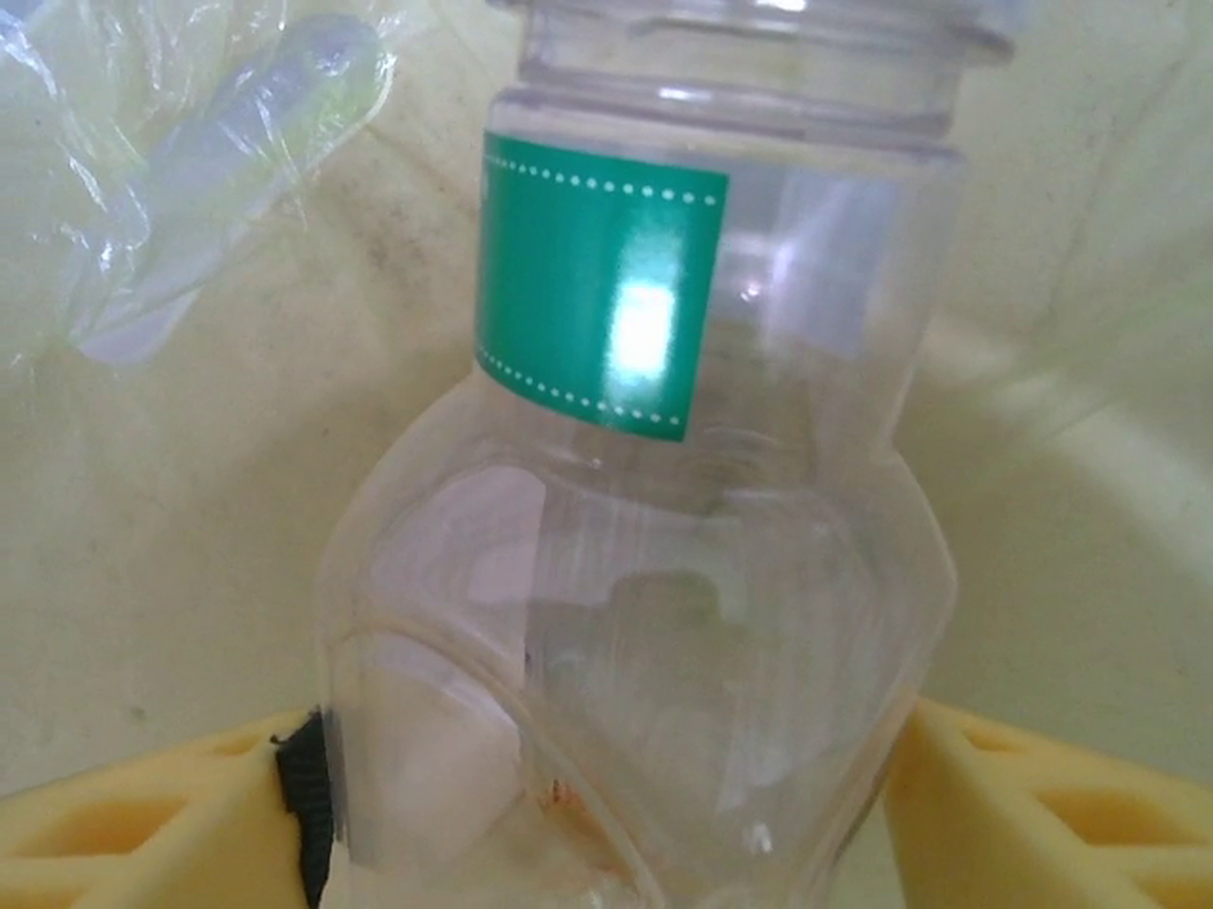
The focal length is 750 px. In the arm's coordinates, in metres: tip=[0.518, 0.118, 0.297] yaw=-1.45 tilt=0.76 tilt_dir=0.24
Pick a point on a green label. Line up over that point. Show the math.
Green label: at (647, 260)
Where the gripper would land: (611, 743)
Error right in the picture ~ 0.007 m
Error up in the picture ~ 0.057 m
Picture right, in the arm's axes = (cos(yaw), sin(yaw)) = (cos(-1.45), sin(-1.45)) = (0.121, -0.993)
Picture up, in the arm's axes = (-sin(yaw), cos(yaw)) = (0.993, 0.121)
Move = error right * picture right + error up * picture up = 0.007 * (0.121, -0.993) + 0.057 * (0.993, 0.121) = (0.057, 0.000) m
Goal = tip + move = (0.518, 0.118) + (0.057, 0.000) = (0.575, 0.118) m
Length of the move = sqrt(0.057**2 + 0.000**2) = 0.057 m
Lined up already (within 0.02 m)? 0.057 >= 0.02, so no
